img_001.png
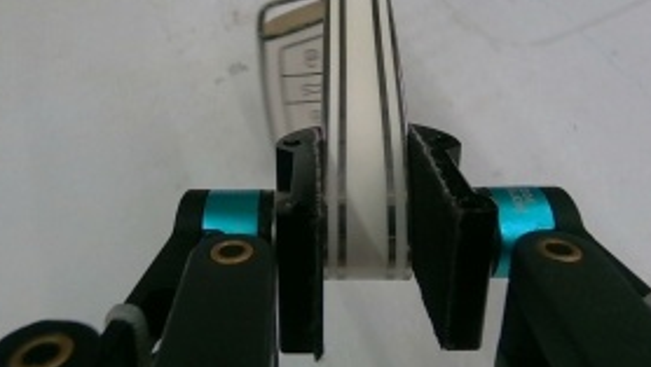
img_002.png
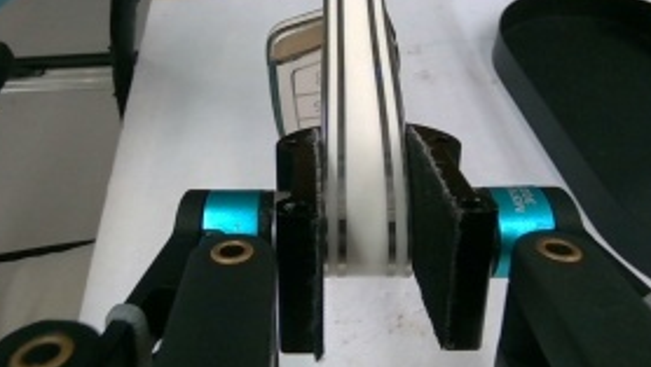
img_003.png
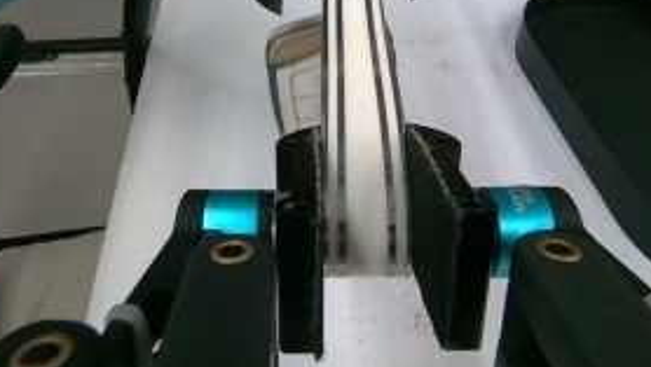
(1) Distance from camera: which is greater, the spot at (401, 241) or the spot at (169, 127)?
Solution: The spot at (169, 127)
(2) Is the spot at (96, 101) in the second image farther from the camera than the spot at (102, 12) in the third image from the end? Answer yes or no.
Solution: Yes
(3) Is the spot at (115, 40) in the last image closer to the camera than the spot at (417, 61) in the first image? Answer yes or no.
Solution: No
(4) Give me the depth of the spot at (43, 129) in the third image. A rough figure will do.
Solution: ~133 cm
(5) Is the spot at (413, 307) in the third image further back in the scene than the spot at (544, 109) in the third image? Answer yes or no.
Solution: No
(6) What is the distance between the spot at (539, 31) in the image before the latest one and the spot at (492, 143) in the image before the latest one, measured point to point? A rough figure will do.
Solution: ~16 cm
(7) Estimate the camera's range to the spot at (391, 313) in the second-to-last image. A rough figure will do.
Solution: ~28 cm
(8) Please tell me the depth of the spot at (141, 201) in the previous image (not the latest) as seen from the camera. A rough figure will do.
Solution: ~33 cm
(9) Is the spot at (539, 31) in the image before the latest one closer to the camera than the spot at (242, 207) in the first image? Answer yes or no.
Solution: No
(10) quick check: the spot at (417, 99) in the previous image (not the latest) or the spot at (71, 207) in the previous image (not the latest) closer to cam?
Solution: The spot at (417, 99) in the previous image (not the latest)
